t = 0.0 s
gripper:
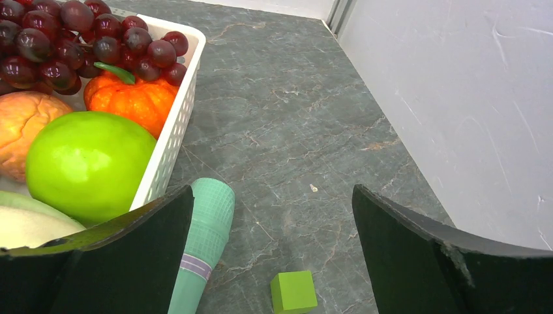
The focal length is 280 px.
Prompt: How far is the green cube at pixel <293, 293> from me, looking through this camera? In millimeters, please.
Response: Its depth is about 192 millimetres.

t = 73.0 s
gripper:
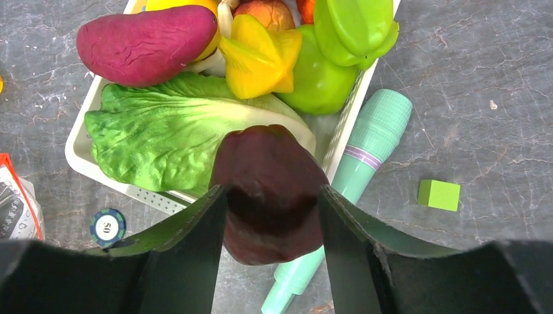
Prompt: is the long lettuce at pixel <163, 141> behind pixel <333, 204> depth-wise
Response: yes

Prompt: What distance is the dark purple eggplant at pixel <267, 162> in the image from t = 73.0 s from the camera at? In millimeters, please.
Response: Looks like 146 millimetres.

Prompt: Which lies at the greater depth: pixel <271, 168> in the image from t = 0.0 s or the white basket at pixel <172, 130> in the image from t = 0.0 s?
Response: Pixel <271, 168> in the image from t = 0.0 s is further.

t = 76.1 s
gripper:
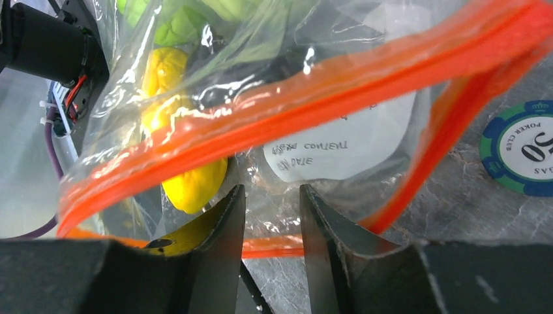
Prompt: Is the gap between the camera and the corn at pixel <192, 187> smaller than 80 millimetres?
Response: no

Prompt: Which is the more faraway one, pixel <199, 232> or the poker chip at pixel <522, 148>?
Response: Farther: the poker chip at pixel <522, 148>

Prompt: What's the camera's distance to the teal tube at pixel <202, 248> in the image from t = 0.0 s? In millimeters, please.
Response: Roughly 182 millimetres.

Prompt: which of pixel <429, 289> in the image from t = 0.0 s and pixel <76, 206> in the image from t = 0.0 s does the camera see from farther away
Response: Pixel <76, 206> in the image from t = 0.0 s.

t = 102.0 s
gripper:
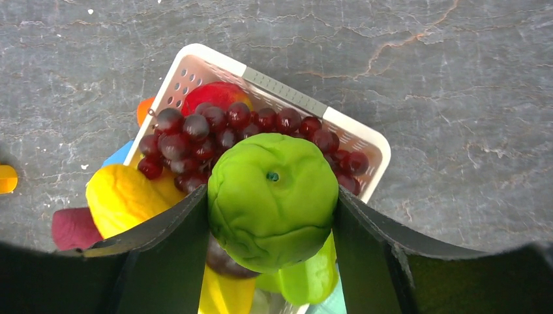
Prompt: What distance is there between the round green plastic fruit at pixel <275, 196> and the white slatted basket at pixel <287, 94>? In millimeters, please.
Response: I'd say 143 millimetres.

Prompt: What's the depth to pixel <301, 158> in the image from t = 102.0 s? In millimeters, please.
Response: 124 millimetres.

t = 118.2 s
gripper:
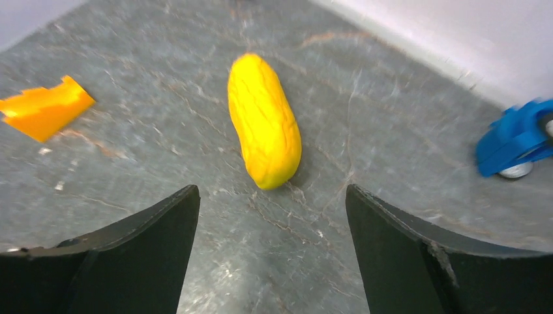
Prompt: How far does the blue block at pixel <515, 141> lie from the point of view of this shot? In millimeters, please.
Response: Estimated at 176 millimetres.

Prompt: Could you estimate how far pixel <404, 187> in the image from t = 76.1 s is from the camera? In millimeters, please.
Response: It's about 144 millimetres away.

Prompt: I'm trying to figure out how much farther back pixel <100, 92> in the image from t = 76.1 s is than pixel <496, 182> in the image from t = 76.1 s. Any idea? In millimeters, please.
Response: The gap is 163 millimetres.

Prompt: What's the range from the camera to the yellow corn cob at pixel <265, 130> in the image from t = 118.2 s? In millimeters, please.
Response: Around 200 millimetres.

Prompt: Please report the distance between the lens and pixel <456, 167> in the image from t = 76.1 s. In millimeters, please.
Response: Roughly 132 millimetres.

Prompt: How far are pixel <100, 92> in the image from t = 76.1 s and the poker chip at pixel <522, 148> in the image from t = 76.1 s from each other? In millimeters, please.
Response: Approximately 335 millimetres.

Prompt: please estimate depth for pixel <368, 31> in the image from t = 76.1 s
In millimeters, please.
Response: I'd estimate 162 millimetres.

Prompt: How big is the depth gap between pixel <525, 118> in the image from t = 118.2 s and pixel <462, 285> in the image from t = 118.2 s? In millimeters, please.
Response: 119 millimetres farther.

